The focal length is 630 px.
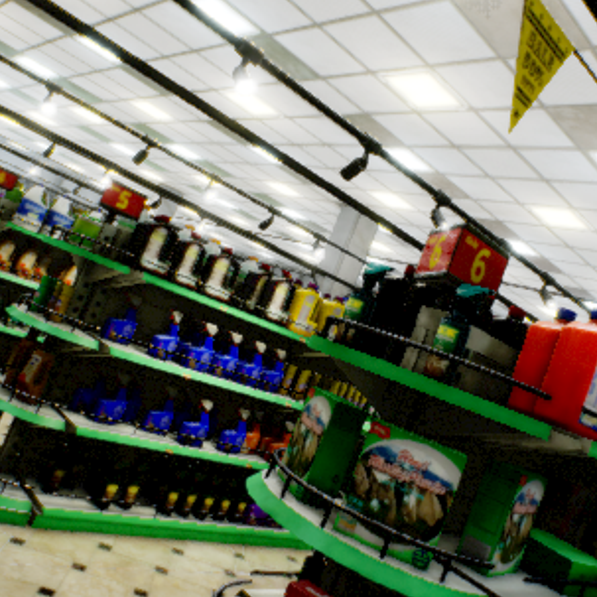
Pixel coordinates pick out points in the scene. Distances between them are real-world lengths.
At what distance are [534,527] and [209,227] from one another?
1012 inches

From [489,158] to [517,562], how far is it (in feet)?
21.6

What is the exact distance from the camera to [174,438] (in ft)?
17.6

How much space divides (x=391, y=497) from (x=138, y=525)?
11.6ft

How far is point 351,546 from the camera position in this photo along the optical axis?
79.3 inches

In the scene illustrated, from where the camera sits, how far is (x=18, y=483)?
15.0 feet

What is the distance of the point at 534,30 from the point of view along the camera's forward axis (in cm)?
132

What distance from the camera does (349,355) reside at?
2190 millimetres

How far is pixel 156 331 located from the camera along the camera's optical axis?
5.50 meters

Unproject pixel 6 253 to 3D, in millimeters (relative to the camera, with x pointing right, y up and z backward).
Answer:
(-3515, 563, -7904)

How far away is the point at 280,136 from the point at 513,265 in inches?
227

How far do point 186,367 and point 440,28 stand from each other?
3783 millimetres

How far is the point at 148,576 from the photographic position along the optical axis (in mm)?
4480

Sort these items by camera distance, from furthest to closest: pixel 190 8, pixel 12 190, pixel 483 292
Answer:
pixel 12 190, pixel 190 8, pixel 483 292

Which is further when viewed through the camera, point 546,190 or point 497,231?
point 497,231

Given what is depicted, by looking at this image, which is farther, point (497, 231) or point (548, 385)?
point (497, 231)

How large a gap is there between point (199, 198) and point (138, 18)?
12639 mm

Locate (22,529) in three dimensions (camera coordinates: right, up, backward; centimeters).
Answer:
(-187, -157, -450)

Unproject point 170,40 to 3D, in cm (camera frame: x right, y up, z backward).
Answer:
(-171, 351, -858)

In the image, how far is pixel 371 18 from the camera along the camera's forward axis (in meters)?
5.98

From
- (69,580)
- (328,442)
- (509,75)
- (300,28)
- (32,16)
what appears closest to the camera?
(328,442)

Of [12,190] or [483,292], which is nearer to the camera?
[483,292]

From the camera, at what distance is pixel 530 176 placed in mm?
8136
